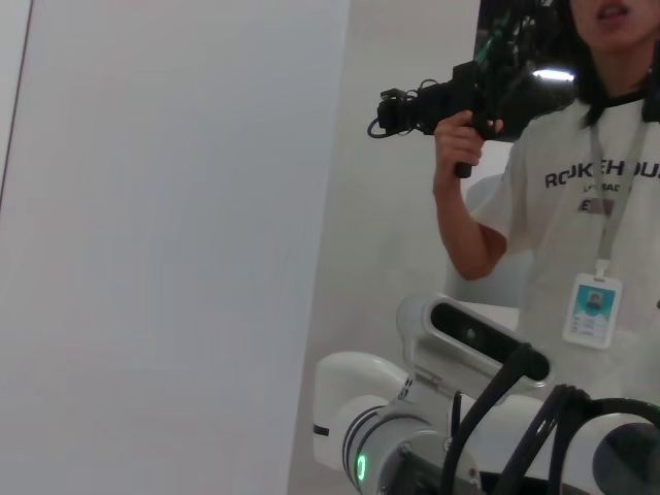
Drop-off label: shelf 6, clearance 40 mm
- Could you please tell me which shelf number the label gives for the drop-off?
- Shelf 6
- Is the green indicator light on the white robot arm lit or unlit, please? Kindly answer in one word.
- Lit
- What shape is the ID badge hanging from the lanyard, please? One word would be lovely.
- Rectangular
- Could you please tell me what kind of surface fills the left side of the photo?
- A plain pale wall
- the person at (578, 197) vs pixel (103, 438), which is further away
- the person at (578, 197)
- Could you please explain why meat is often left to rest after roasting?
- Resting lets the juices settle back through the meat, so it stays moist when it is carved.
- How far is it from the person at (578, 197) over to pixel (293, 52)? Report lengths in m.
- 0.513 m
